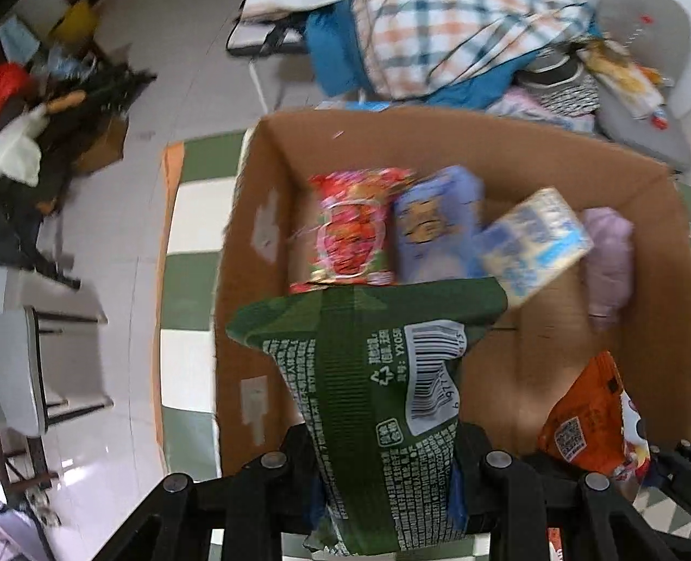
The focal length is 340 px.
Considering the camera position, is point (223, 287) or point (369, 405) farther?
point (223, 287)

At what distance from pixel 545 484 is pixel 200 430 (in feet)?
0.945

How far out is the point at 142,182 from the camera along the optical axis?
3.714ft

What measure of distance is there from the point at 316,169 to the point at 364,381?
0.214 meters

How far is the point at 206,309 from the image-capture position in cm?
28.2

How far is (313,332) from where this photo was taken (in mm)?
77

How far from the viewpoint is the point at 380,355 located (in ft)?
0.227

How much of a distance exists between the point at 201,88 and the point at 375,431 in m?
1.577

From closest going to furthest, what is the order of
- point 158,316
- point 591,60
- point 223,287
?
point 223,287
point 158,316
point 591,60

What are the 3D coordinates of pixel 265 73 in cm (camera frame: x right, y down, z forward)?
(-35.5, -86.6, 117.4)

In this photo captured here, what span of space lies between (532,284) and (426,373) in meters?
0.187

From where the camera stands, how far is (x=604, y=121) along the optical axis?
61.3cm

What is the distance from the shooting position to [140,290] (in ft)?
3.447

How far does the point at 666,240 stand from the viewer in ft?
0.578

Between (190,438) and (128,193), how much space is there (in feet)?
4.138

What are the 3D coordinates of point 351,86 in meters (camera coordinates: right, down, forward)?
(0.003, -0.515, 0.776)

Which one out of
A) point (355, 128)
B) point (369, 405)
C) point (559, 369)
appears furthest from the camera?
point (559, 369)

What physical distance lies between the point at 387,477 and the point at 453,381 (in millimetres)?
29

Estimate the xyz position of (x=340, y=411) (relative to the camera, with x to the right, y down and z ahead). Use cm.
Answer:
(-0.1, 2.8, 6.9)

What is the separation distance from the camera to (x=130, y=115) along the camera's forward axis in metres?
1.222

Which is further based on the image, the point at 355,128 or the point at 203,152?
the point at 203,152

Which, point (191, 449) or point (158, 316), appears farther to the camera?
point (158, 316)

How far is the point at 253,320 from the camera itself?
3.36 inches
